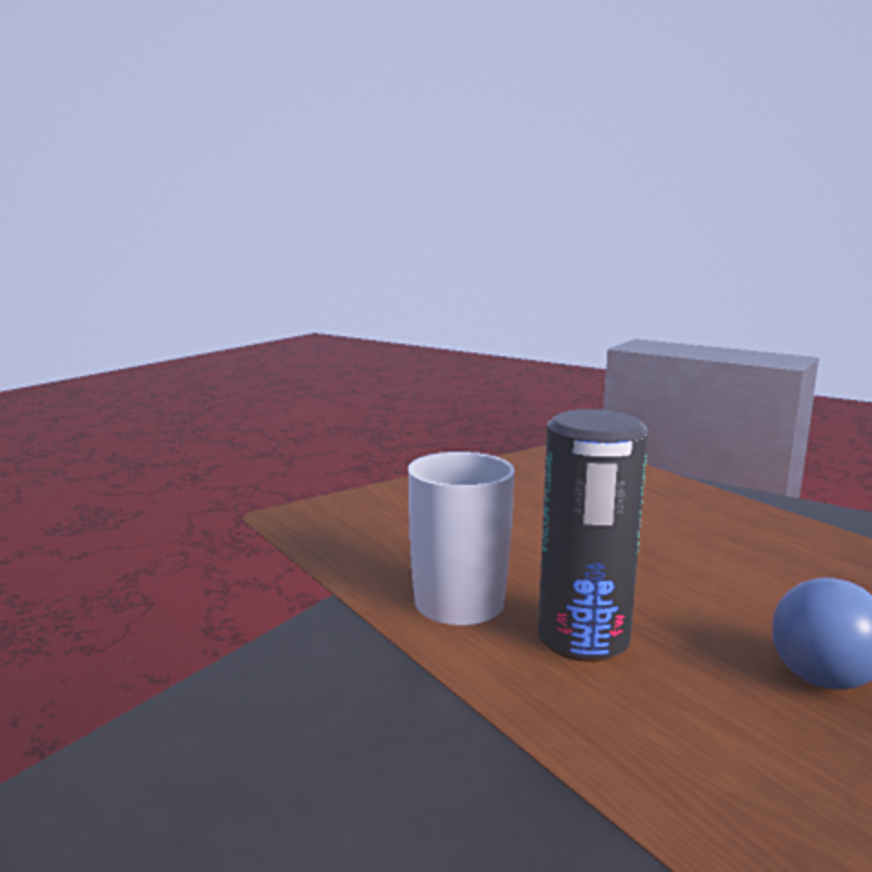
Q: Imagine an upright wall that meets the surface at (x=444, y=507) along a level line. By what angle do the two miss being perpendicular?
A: approx. 90°
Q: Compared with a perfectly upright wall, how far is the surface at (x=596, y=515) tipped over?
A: approx. 0°
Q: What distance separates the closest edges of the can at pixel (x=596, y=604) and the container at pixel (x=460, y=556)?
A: approx. 1 inch
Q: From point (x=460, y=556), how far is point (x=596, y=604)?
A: approx. 3 inches
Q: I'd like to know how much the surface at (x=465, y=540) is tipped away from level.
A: approx. 89°
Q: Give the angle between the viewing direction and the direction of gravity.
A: approx. 74°
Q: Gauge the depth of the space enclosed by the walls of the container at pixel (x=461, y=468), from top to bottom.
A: approx. 3 inches
